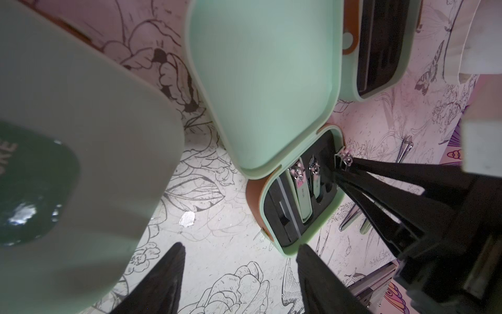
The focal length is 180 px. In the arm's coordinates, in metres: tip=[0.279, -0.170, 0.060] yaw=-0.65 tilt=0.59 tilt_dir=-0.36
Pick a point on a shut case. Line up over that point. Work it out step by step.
Shut case: at (94, 136)
Spot straight below the gripper: (208, 207)
Error right in the picture ≈ -0.052 m
Error up in the picture ≈ 0.063 m
Picture right, in the arm's axes = (cos(yaw), sin(yaw)) = (cos(-0.65), sin(-0.65)) = (0.796, -0.605)
Picture up, in the arm's axes = (-sin(yaw), cos(yaw)) = (0.605, 0.796)
Move = error right × picture right + error up × picture up = -0.052 × (0.796, -0.605) + 0.063 × (0.605, 0.796) = (-0.003, 0.082) m
Target = tip + move = (0.279, -0.170) + (-0.003, 0.082) = (0.276, -0.088) m
Length of the move = √((-0.003)² + 0.082²) = 0.082 m
Already lined up (within 0.02 m)? 0.082 ≥ 0.02, so no
